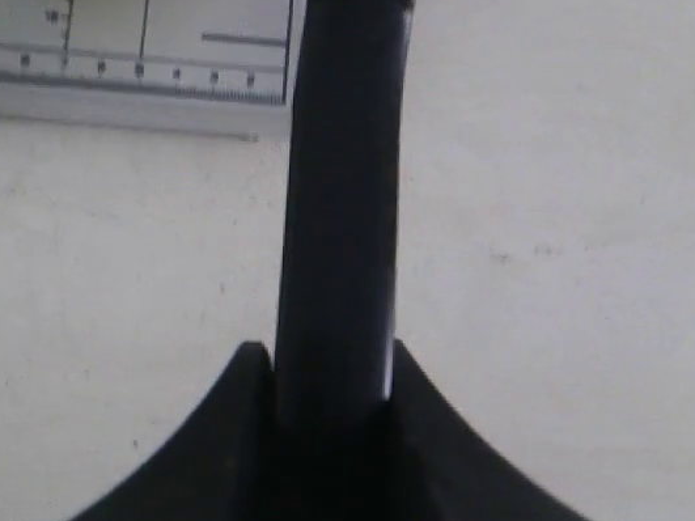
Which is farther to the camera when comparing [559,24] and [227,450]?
[559,24]

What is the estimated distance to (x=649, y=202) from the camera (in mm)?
215

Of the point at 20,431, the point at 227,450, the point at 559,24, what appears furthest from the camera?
the point at 559,24

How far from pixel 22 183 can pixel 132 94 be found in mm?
44

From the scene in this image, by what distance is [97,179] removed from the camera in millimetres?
200

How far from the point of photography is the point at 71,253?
199mm

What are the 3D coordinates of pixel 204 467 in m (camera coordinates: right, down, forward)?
(-0.017, 0.025, 0.078)

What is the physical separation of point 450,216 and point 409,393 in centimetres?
11.8

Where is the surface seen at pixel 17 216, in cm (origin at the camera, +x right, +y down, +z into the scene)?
(-10.3, -1.4, 19.8)

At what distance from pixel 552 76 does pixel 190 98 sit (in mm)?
119

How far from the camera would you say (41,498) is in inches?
7.66

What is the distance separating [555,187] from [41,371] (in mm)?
171

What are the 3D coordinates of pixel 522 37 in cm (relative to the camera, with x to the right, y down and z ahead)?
(5.8, -7.4, 21.4)

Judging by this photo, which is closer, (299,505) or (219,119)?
(299,505)

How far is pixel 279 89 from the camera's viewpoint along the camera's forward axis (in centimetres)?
19.2

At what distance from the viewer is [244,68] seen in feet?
0.572

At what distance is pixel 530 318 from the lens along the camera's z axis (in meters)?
0.210

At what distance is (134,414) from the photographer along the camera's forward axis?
0.650ft

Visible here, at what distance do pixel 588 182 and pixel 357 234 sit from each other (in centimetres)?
14.6

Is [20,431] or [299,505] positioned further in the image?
[20,431]

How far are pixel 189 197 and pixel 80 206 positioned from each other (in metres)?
0.034

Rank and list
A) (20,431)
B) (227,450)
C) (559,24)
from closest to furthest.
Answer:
(227,450) → (20,431) → (559,24)

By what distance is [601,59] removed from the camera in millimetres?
216
